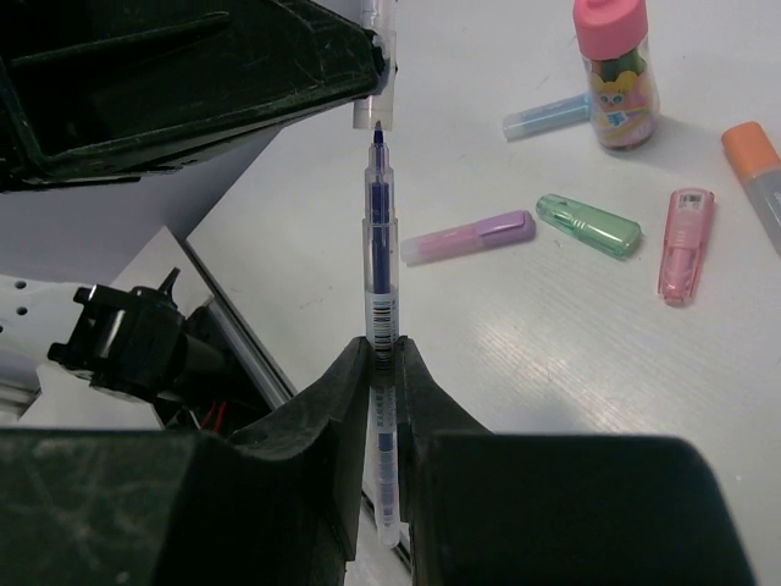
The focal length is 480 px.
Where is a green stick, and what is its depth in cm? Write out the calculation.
Position in the image: (590, 224)
Edges: (535, 204), (637, 245)
Span in the image = √((637 - 535)² + (245 - 204)²) = 110 px
Actual span ≈ 8.6 cm
Distance from the camera = focal length · actual span / span in the image = 480 · 8.6 / 110 = 37.5 cm
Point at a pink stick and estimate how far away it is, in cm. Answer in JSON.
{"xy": [685, 226], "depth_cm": 32.1}
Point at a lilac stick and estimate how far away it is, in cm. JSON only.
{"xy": [470, 236], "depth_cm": 40.3}
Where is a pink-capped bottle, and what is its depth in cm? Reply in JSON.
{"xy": [618, 78], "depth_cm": 32.5}
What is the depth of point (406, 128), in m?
0.522
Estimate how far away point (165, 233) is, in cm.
65.6
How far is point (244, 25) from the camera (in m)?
0.109
